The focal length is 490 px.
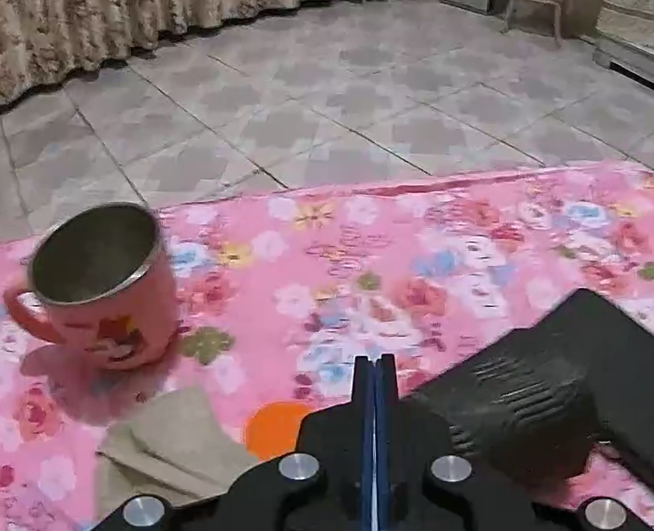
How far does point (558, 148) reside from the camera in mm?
1330

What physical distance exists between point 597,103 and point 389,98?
802 mm

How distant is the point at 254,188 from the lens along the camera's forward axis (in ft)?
3.959

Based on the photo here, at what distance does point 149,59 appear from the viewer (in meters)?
1.958

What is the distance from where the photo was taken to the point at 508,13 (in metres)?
2.153

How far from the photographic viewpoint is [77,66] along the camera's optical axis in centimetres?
182.3

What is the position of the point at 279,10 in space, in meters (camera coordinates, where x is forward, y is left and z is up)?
(2.397, 0.276, 1.357)

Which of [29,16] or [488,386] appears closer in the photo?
[488,386]

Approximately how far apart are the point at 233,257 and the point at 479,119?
4.366ft

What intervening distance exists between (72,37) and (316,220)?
1.982m

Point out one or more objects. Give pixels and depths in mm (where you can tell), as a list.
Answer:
- black ribbed case [597,413]
- orange lid [274,429]: 225 mm
- grey napkin [166,453]: 203 mm
- pink tablecloth [453,252]: 319 mm
- pink metal mug [102,292]

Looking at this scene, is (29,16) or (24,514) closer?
(24,514)

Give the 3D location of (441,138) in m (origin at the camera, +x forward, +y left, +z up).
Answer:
(1.369, -0.326, 0.367)

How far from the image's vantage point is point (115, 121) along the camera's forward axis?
1.535 m

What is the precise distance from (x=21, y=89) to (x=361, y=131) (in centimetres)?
147.2

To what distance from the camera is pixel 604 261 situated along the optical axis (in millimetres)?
309

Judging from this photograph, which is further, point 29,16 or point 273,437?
point 29,16

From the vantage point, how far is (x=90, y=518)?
0.652ft
